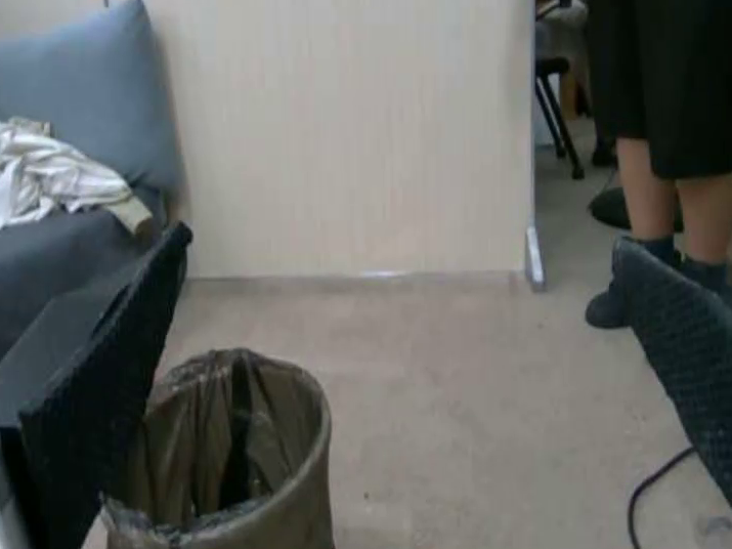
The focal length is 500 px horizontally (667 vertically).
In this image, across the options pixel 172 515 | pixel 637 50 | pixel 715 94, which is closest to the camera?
pixel 172 515

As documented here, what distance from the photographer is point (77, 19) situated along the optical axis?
5.065 feet

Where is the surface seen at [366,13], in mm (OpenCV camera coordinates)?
(1, -543, 1381)

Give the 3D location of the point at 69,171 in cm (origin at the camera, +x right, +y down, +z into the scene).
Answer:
(-79.8, -20.8, 133.6)

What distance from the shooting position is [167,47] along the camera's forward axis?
1.50m

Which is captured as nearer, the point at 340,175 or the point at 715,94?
the point at 715,94

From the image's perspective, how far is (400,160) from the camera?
1.47 meters

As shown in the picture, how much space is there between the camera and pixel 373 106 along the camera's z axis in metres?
1.44

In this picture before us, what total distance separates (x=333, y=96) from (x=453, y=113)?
0.35 metres

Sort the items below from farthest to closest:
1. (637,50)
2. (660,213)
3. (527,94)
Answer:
(527,94)
(660,213)
(637,50)

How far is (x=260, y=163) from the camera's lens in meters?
1.54

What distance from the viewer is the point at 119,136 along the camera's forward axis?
144.7 cm

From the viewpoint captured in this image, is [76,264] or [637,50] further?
[76,264]

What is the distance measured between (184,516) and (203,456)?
57mm

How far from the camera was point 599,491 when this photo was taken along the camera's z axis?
77.3cm

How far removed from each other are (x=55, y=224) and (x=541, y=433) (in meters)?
1.19

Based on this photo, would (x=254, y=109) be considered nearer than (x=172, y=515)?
No

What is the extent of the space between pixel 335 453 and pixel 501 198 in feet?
2.62

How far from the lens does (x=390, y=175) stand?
1.48 meters

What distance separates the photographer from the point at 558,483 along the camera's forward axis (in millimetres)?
793

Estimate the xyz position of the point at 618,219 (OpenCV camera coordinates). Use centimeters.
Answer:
(87.9, -14.3, 173.1)

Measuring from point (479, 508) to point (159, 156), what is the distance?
1.21 metres

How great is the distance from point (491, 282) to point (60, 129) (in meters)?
1.30
